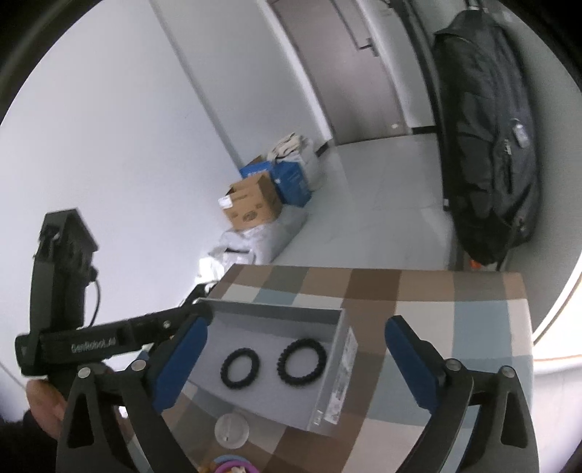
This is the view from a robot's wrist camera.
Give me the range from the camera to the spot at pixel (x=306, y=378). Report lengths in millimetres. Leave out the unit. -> 186
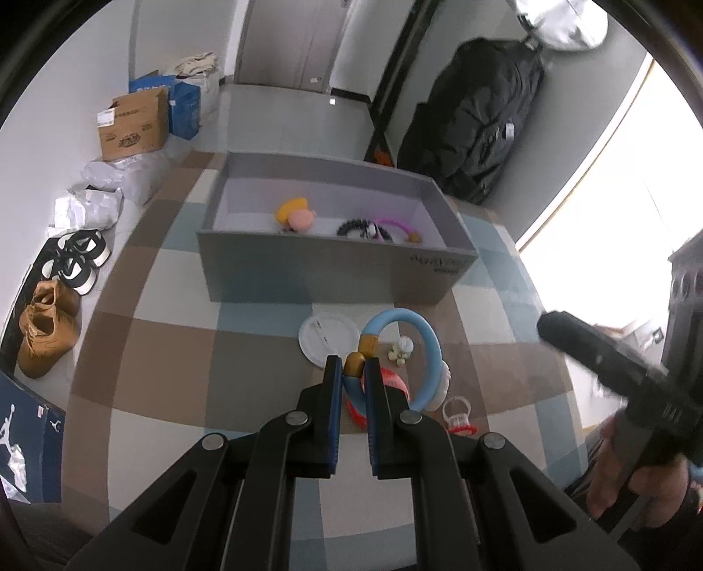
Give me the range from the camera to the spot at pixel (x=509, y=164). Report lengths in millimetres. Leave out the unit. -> 436
